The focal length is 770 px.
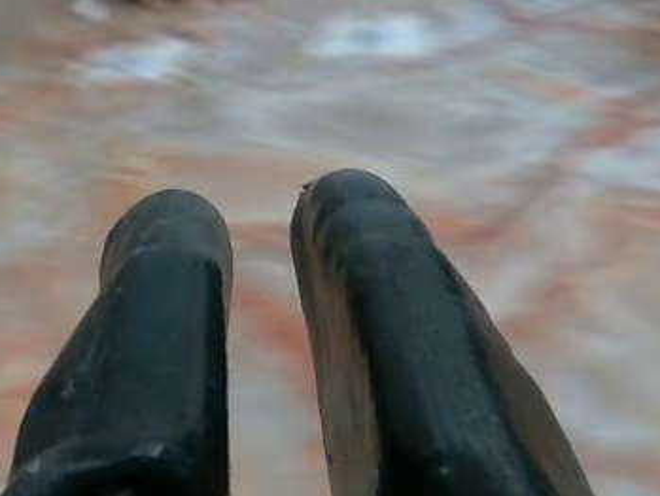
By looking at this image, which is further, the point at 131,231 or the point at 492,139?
the point at 492,139

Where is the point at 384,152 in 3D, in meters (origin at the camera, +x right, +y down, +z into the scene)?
(0.034, -0.062, 0.513)

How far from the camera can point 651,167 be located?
46.2 cm

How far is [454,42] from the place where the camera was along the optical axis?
2.400 feet

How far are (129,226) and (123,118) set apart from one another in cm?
57.0

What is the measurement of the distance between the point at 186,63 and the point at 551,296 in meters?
0.530

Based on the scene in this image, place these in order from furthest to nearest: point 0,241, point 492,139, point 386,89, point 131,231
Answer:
point 386,89
point 492,139
point 0,241
point 131,231

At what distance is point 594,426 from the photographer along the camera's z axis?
27.7cm

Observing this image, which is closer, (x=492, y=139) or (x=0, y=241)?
(x=0, y=241)

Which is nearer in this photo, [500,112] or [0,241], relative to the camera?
[0,241]

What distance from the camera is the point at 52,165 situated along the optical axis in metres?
0.545

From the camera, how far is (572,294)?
352 mm

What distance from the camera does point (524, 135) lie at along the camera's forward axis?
517mm

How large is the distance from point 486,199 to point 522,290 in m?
0.095

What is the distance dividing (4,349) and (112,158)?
0.229 m

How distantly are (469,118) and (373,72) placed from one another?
0.464ft

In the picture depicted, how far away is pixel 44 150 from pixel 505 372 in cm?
56.0

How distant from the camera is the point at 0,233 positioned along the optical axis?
0.450 meters

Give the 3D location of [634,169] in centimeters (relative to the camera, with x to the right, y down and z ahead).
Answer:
(17.3, -4.4, 46.1)

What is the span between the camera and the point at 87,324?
0.077 m

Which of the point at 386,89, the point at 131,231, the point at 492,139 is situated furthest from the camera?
the point at 386,89

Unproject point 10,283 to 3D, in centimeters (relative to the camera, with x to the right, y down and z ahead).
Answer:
(-17.5, 1.9, 39.7)

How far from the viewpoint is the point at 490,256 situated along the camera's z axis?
0.386m
